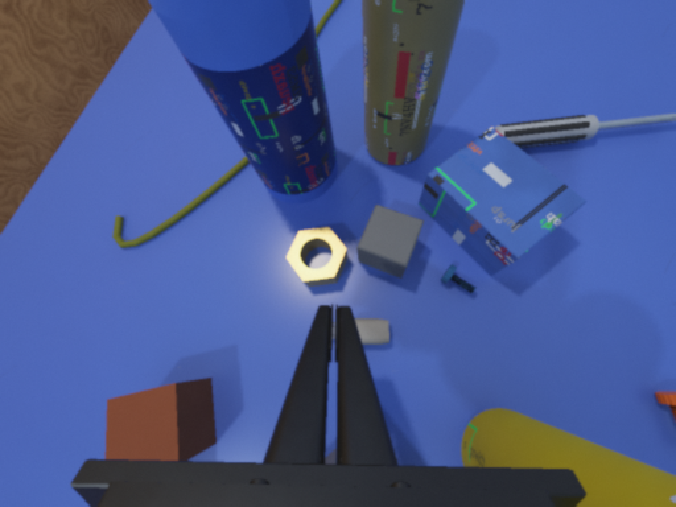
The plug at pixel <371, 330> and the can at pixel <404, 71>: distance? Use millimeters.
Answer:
Looks like 159 mm.
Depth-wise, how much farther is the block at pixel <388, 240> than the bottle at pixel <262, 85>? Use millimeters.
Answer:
It's 55 mm deeper.
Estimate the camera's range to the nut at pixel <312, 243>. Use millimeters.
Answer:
229 mm, roughly.
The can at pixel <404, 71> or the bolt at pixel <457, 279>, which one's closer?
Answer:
Pretty sure it's the can.
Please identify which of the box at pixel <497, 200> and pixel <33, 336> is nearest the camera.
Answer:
The box at pixel <497, 200>, I think.
